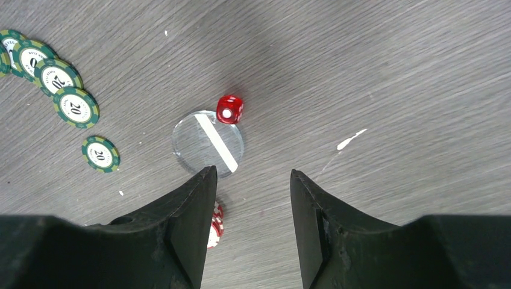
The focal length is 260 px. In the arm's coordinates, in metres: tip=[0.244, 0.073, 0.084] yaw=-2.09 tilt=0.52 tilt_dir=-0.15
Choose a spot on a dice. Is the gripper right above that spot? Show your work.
Dice: at (229, 108)
Where the gripper would land: (271, 131)
Offset right in the picture ≈ -0.030 m
Offset up in the picture ≈ 0.023 m
Picture right, in the arm's axes = (cos(yaw), sin(yaw)) = (cos(-2.09), sin(-2.09)) = (-0.496, -0.868)
Picture up, in the arm's axes = (-sin(yaw), cos(yaw)) = (0.868, -0.496)
Move = offset right · picture right + offset up · picture up = -0.030 · (-0.496, -0.868) + 0.023 · (0.868, -0.496) = (0.035, 0.015) m
Target = tip + move = (0.244, 0.073) + (0.035, 0.015) = (0.279, 0.088) m
Length of the move = √(0.035² + 0.015²) = 0.038 m
Lined up (within 0.02 m)? 0.038 ≥ 0.02, so no
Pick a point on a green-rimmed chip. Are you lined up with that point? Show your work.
Green-rimmed chip: at (100, 152)
Where the gripper would land: (271, 131)
Offset right in the picture ≈ -0.168 m
Offset up in the picture ≈ -0.030 m
Picture right, in the arm's axes = (cos(yaw), sin(yaw)) = (cos(-2.09), sin(-2.09)) = (-0.496, -0.868)
Picture up, in the arm's axes = (-sin(yaw), cos(yaw)) = (0.868, -0.496)
Move = offset right · picture right + offset up · picture up = -0.168 · (-0.496, -0.868) + (-0.030) · (0.868, -0.496) = (0.057, 0.161) m
Target = tip + move = (0.244, 0.073) + (0.057, 0.161) = (0.301, 0.234) m
Length of the move = √(0.057² + 0.161²) = 0.171 m
Lined up (within 0.02 m)? 0.171 ≥ 0.02, so no
